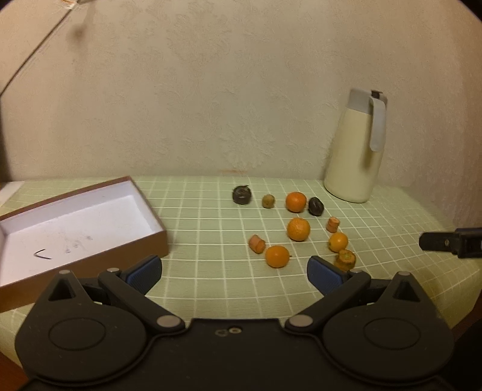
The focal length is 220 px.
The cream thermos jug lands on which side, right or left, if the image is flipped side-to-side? Left
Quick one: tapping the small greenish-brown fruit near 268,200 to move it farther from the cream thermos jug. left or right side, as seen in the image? Right
